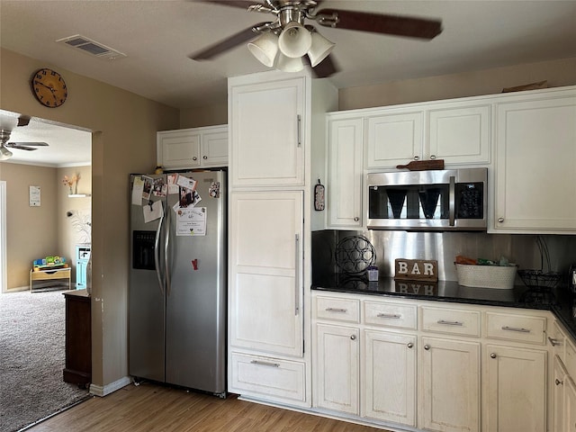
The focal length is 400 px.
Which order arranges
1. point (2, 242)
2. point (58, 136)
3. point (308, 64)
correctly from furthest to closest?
point (2, 242)
point (58, 136)
point (308, 64)

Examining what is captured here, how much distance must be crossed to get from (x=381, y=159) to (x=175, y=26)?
155 centimetres

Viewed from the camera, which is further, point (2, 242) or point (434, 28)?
point (2, 242)

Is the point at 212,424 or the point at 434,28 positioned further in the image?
the point at 212,424

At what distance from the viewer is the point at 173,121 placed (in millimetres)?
3799

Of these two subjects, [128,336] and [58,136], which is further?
[58,136]

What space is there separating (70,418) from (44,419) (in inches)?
6.3

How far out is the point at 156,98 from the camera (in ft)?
11.5

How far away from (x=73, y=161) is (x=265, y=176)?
590 centimetres

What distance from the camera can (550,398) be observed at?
6.97ft

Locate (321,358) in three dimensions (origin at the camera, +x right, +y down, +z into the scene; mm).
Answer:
(227, 960, 2691)

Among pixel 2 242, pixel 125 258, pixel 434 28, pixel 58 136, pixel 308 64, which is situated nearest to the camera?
pixel 434 28

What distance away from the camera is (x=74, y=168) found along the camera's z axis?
755 cm

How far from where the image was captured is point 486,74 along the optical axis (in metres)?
2.83

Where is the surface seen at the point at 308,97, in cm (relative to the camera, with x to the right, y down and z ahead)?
(14, -80, 271)

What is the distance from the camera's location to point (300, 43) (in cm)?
159

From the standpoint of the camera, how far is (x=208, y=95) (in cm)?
344

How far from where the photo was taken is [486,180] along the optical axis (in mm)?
2500

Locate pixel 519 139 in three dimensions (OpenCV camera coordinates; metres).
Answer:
(1.43, -0.48, 2.47)

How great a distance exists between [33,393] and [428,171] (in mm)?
3328

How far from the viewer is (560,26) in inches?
84.8

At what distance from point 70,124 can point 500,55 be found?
9.67 feet

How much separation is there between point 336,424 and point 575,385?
146 cm
